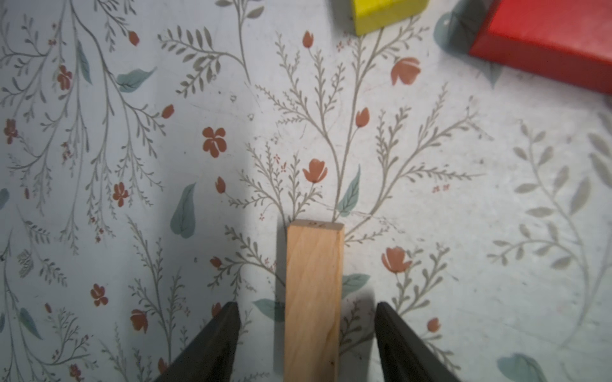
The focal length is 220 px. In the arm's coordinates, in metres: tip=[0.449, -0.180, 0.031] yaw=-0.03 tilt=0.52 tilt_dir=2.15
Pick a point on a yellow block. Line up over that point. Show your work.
Yellow block: pixel (375, 13)
Where the gripper would land: (305, 311)
Gap right in the image ≈ 0.028 m
Gap up in the image ≈ 0.115 m
Image right, in the arm's axes = (cos(yaw), sin(yaw)) = (cos(-0.03), sin(-0.03)) = (1.000, -0.030)
Image up, in the arm's axes = (-sin(yaw), cos(yaw)) = (0.030, 1.000)
Move = gap right × image right + gap up × image up = 0.028 × (1.000, -0.030) + 0.115 × (0.030, 1.000) = (0.031, 0.114) m
Goal = tip + move = (0.449, -0.180) + (0.031, 0.114) = (0.480, -0.066) m
Distance to move = √(0.031² + 0.114²) = 0.118 m
Lined up before the move (within 0.02 m)? 0.118 ≥ 0.02, so no
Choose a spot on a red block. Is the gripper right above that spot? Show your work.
Red block: pixel (547, 37)
Where the gripper would land: (305, 311)
Gap right in the image ≈ 0.080 m
Gap up in the image ≈ 0.096 m
Image right, in the arm's axes = (cos(yaw), sin(yaw)) = (cos(-0.03), sin(-0.03)) = (1.000, -0.030)
Image up, in the arm's axes = (-sin(yaw), cos(yaw)) = (0.030, 1.000)
Move = gap right × image right + gap up × image up = 0.080 × (1.000, -0.030) + 0.096 × (0.030, 1.000) = (0.083, 0.094) m
Goal = tip + move = (0.449, -0.180) + (0.083, 0.094) = (0.532, -0.086) m
Distance to move = √(0.083² + 0.094²) = 0.125 m
Lined up (within 0.02 m)? 0.125 ≥ 0.02, so no
